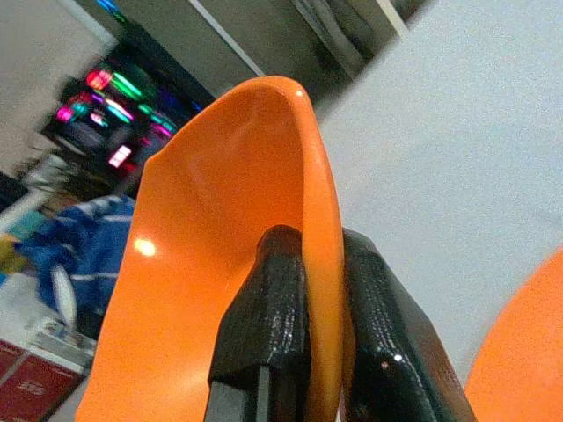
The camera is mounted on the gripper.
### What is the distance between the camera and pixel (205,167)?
16.5 cm

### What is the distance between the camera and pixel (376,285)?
6.3 cm

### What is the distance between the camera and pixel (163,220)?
18.9 cm

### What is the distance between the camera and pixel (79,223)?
68.6 cm

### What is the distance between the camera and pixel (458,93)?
35.5 cm

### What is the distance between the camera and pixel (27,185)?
95.4 cm

